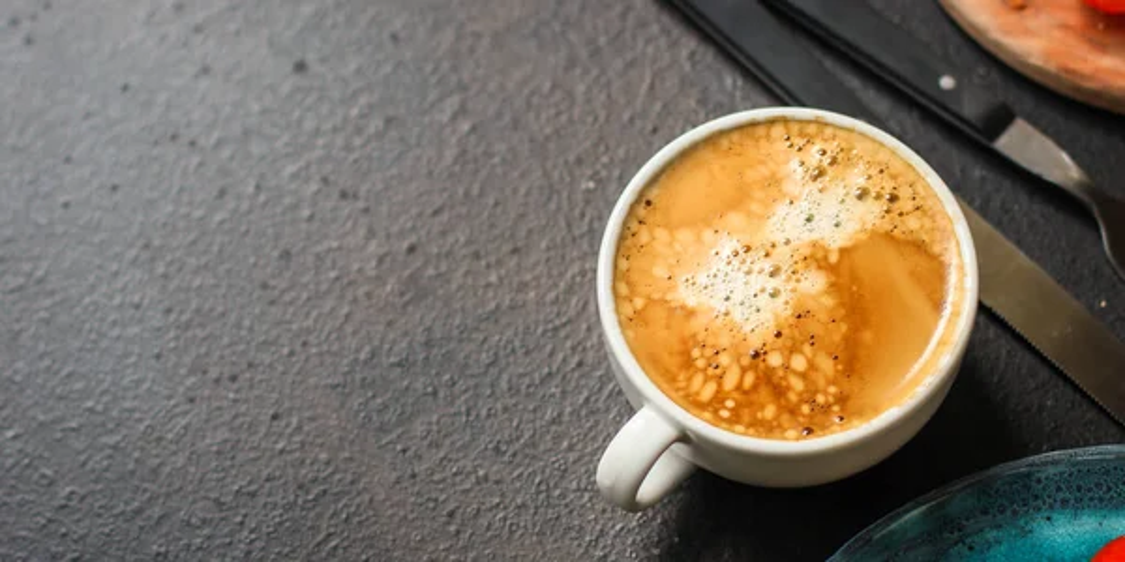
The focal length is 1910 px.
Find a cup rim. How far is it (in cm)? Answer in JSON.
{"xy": [754, 441], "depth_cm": 45.4}
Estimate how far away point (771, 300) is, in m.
0.474
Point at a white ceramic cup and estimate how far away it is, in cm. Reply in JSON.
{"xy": [726, 452], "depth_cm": 45.7}
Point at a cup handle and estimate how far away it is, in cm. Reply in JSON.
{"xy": [642, 461], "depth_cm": 45.2}
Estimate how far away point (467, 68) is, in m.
0.581
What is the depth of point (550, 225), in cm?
55.4
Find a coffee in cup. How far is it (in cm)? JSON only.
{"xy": [790, 280], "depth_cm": 47.6}
